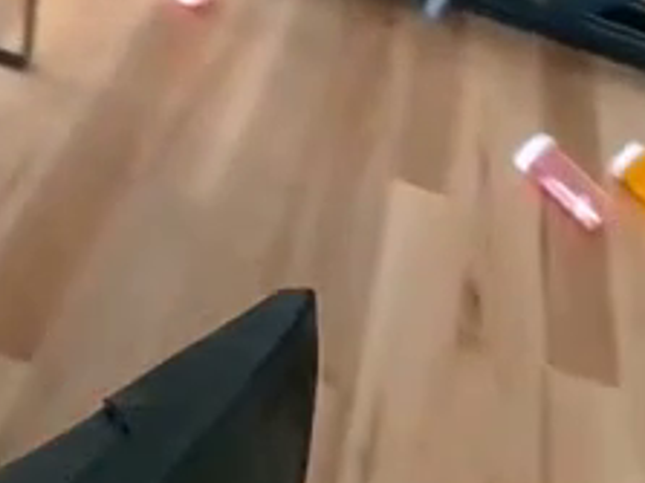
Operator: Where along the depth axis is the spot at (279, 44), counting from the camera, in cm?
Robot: The depth is 57.5 cm.
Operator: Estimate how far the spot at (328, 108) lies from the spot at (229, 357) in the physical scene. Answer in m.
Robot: Straight line: 0.469 m.
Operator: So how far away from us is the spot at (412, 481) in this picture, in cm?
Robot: Roughly 39.8 cm.
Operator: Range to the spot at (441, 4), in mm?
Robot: 638 mm, roughly.
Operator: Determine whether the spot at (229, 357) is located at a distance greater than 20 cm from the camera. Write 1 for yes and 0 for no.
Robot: 0
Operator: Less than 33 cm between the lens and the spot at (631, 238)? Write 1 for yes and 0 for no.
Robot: 0
